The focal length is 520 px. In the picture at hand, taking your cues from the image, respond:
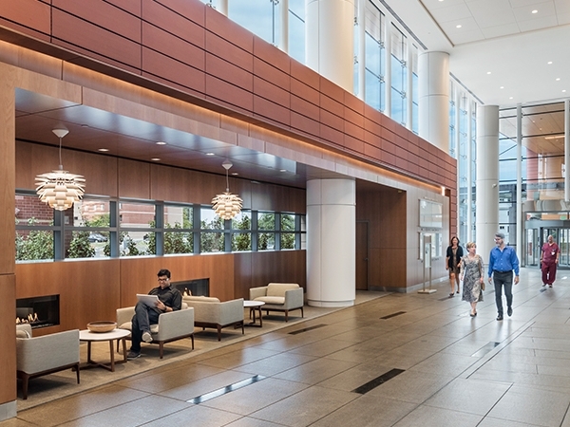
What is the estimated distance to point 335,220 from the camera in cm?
1200

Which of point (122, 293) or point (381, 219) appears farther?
point (381, 219)

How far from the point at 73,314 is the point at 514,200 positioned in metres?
25.4

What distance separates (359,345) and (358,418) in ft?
10.6

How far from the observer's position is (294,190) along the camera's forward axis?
15.1 metres

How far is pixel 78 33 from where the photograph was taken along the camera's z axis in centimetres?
580

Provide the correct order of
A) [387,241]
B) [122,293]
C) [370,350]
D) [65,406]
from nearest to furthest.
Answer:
[65,406] → [370,350] → [122,293] → [387,241]

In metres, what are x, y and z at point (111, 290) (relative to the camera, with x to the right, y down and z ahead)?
(-3.03, 1.35, 9.05)

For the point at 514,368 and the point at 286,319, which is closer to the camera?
the point at 514,368

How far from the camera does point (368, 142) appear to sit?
42.3ft

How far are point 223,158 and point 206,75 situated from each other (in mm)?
1957

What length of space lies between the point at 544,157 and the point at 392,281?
15.9m

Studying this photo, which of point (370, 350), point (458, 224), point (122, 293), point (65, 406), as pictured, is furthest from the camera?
point (458, 224)

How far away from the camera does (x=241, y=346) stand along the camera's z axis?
7941 millimetres

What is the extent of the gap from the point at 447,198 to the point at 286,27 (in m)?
11.0

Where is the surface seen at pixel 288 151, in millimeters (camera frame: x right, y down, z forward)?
(60, -1124, 9352)

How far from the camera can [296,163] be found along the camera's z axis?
9820 mm

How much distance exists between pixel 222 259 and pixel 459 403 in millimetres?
7397

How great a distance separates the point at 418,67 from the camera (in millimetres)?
19750

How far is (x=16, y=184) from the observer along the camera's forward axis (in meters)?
7.69

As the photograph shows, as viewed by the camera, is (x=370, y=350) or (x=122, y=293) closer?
(x=370, y=350)

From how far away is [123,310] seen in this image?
791 centimetres

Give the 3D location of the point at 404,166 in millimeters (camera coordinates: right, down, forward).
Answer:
(3493, -1378, 15172)
